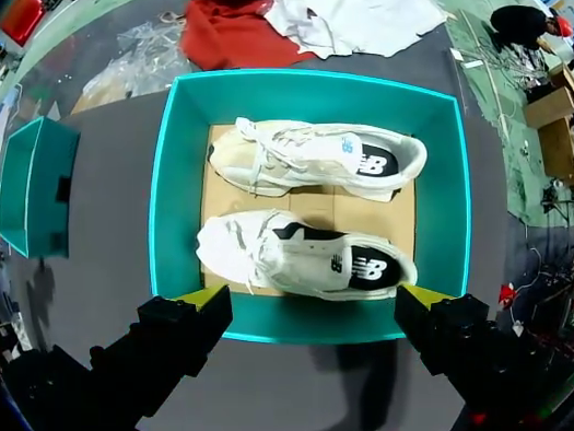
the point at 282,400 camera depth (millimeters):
349
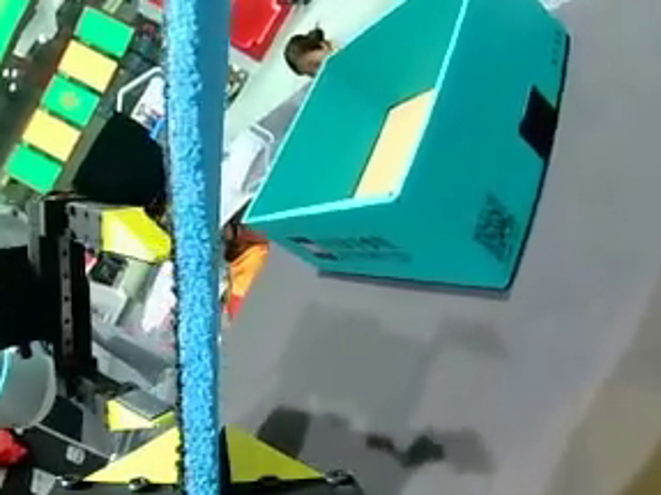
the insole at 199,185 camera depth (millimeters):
67
